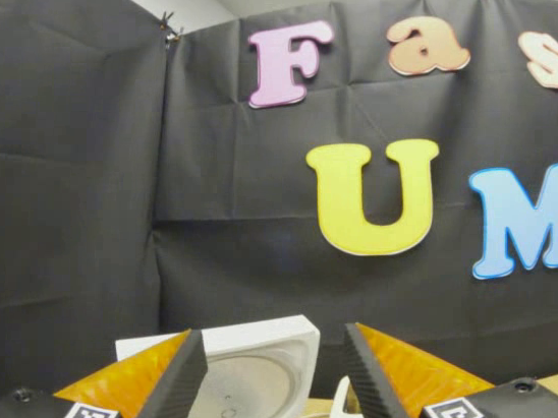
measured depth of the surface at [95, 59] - 83.7 cm
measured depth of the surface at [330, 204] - 86.8 cm
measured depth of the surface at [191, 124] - 108.3 cm
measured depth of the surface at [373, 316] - 79.7 cm
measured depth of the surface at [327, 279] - 84.8 cm
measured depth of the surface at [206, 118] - 106.6 cm
